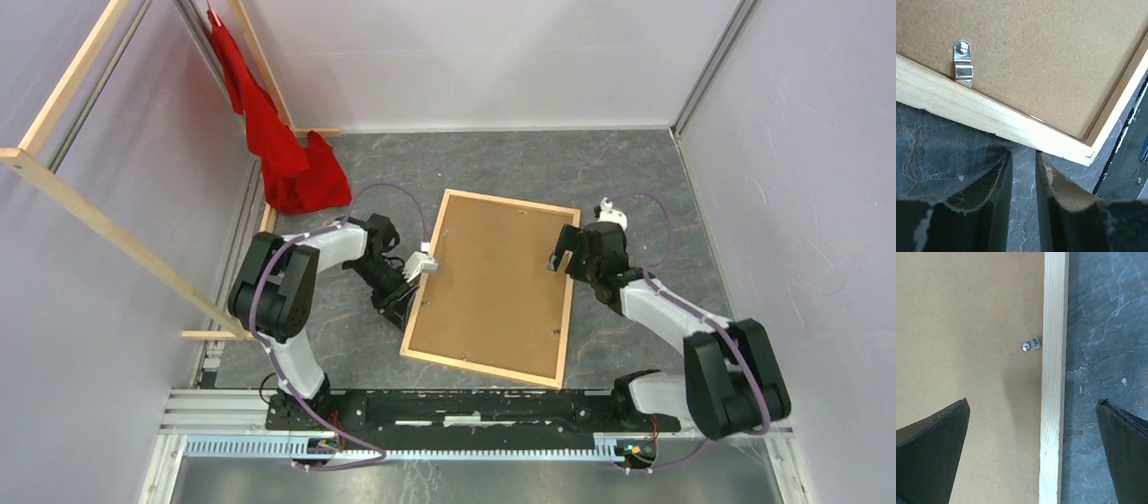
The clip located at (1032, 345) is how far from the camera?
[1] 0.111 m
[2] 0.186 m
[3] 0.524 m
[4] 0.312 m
2

